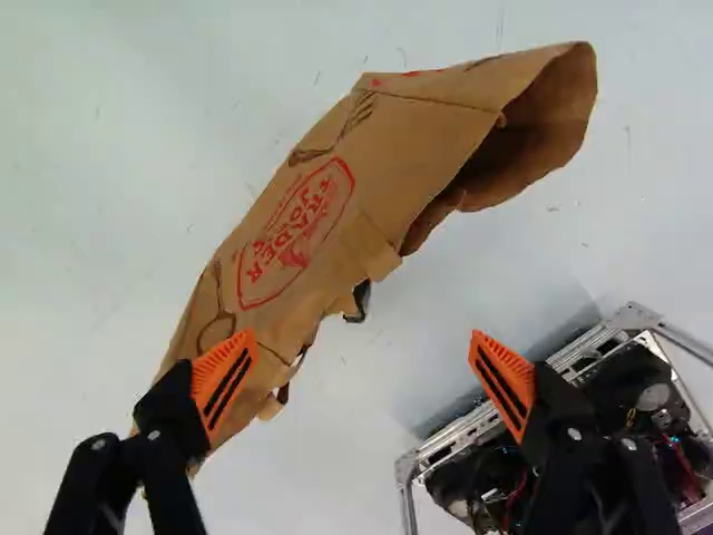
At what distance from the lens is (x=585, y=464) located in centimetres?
9.5

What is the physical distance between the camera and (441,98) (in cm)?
14.5

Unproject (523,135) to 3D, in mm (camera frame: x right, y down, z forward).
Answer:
(87, -79, 145)

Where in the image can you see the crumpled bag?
[324, 213]

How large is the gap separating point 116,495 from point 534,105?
25.4cm

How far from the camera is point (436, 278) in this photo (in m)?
0.47

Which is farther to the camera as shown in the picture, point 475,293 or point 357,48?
point 475,293

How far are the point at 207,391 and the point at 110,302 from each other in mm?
523

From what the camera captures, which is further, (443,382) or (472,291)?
(443,382)

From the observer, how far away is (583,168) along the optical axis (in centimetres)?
41.1

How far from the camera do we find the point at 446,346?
528mm

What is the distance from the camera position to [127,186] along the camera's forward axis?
0.40 m

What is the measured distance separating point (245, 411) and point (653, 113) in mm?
652

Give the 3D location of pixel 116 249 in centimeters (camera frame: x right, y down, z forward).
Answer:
(-41.9, -4.9, 43.8)

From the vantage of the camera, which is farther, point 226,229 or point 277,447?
point 277,447

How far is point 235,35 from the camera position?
0.34 meters

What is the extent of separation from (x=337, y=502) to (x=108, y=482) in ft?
2.62

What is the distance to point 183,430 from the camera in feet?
0.36
